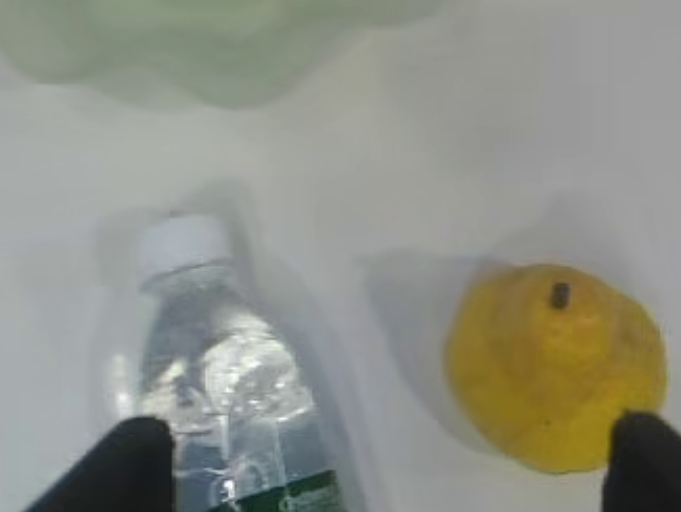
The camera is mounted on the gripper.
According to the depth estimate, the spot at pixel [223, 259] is 36.0 cm from the camera.
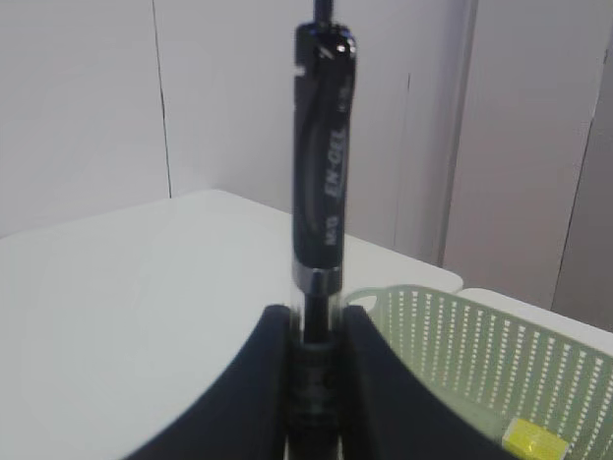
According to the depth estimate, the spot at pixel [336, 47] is 8.1 cm from the camera.
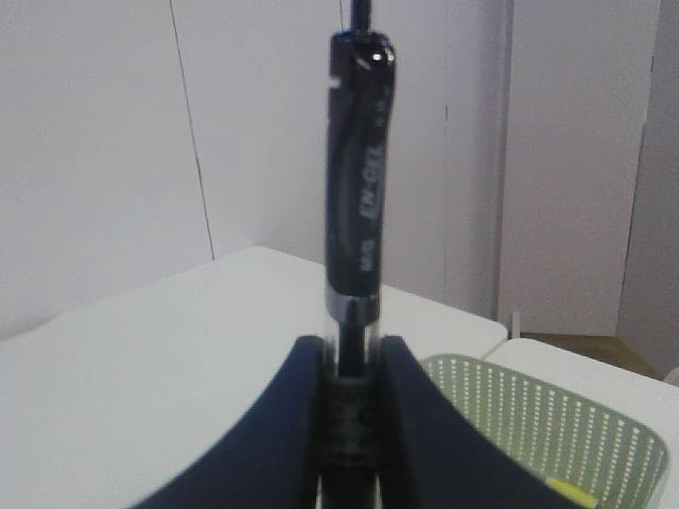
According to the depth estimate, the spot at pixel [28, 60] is 73.4 cm from the camera.
